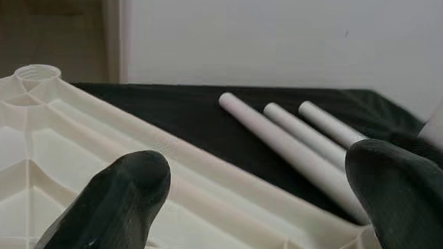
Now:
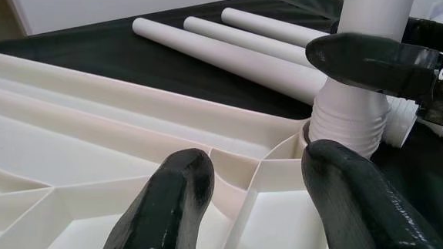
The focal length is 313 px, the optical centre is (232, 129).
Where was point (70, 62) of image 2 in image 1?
[157, 120]
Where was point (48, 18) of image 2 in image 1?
[145, 67]
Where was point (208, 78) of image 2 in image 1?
[278, 174]
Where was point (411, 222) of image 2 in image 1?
on the gripper
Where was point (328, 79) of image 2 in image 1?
hidden
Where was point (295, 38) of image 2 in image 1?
hidden
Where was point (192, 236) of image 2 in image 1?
on the gripper
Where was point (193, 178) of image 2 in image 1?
on the gripper
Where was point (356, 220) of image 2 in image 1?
on the gripper
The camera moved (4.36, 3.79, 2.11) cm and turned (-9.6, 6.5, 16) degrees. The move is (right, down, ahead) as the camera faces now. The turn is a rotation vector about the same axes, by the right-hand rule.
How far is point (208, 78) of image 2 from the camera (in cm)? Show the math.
In image 1: (278, 174)
Lens distortion: small
Without the rotation = (278, 174) rotated by (9.6, -6.5, -16) degrees = (246, 112)
Disparity in x = 246 - 208 = 38 px
Pixels from centre = 246 - 232 = 14 px
Depth = (focal length * move right - pixels from centre * move ahead) / disparity = (313 * 4.36 - 14 * 2.11) / 38 = (1364.68 - 29.54) / 38 = 1335.14 / 38 = 35.1 cm
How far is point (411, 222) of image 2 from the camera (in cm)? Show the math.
In image 1: it moves with the camera, so can't triangulate
Estimated depth ≈ 6.0 cm
